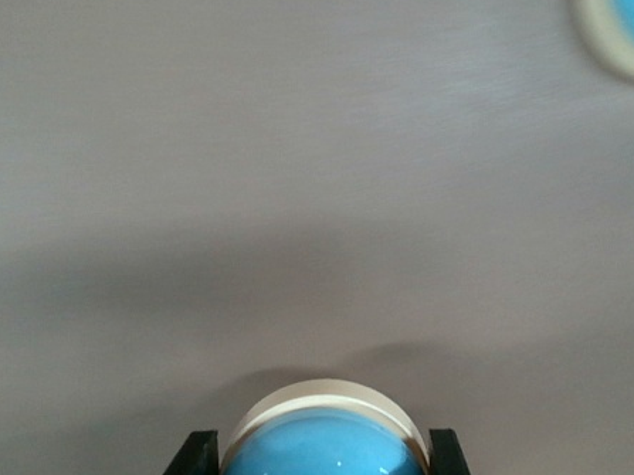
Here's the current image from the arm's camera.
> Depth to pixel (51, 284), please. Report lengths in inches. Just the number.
7.7
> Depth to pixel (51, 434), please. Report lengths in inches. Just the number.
7.9
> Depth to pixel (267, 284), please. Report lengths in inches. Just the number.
7.6
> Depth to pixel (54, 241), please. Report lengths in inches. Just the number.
7.6
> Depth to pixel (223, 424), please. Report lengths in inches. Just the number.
7.9
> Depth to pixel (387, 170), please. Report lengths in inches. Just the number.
7.4
